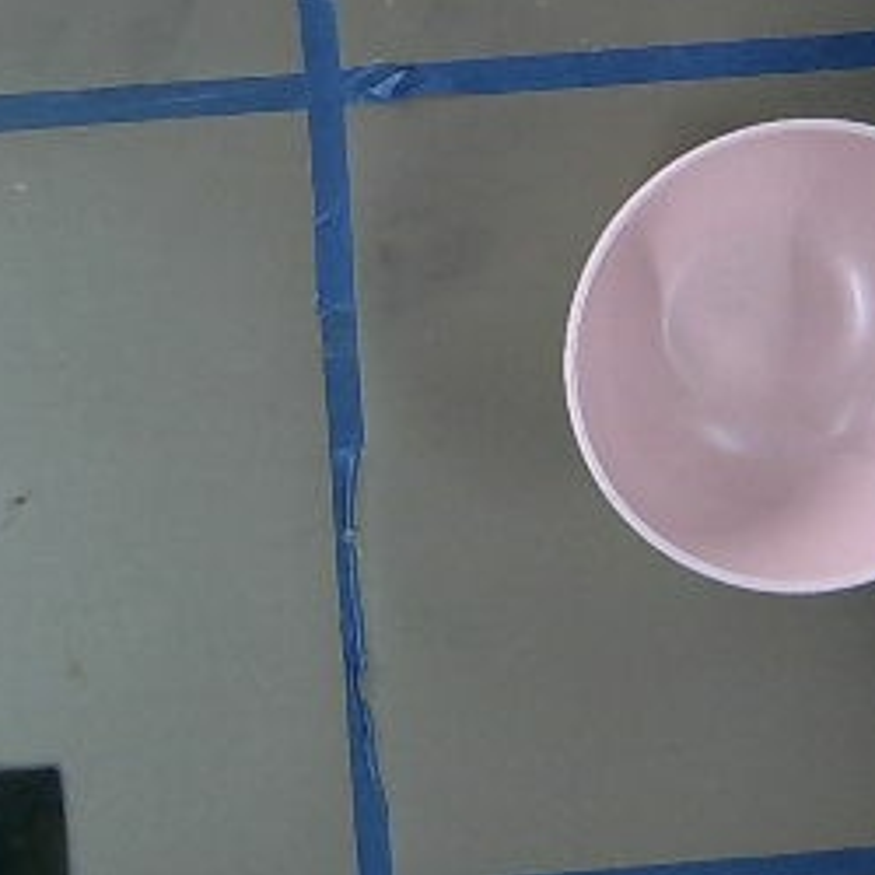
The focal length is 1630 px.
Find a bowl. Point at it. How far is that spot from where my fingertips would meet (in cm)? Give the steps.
Where the fingertips would meet: pixel (551, 796), depth ≈ 16.0 cm
Bowl: pixel (806, 358), depth ≈ 44.7 cm
Forward = object depth - fingertip depth = 44.7 - 16.0 = 28.7 cm
Right of the fingertips ≈ 9.2 cm
Down from the fingertips ≈ -1.7 cm
Distance = √(forward² + right² + down²) = √(28.7² + 9.2² + (-1.7)²) = 30.2 cm
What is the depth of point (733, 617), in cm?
46.4
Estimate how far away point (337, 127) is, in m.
0.44
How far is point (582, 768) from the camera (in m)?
0.47
